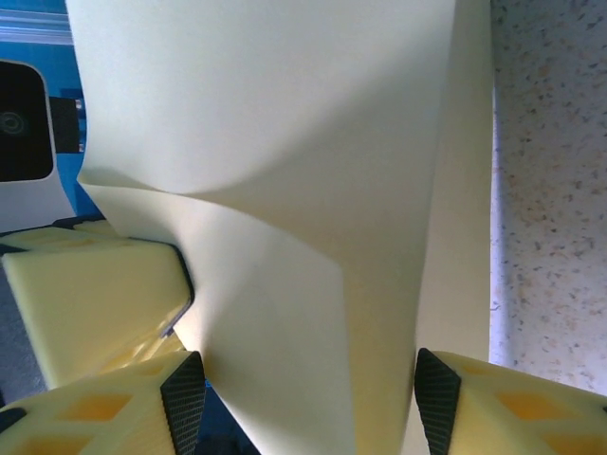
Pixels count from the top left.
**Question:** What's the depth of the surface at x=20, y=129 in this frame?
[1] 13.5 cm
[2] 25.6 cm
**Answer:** 1

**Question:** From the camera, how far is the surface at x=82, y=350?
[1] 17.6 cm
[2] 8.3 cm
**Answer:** 2

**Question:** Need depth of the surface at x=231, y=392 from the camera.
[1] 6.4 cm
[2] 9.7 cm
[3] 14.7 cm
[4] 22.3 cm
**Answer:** 2

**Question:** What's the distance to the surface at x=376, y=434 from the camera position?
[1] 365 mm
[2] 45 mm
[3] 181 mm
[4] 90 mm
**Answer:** 4

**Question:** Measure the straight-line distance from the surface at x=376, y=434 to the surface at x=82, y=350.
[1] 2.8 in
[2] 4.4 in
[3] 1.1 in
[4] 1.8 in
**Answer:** 1

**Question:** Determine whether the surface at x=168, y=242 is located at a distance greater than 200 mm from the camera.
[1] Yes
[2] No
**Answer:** 2

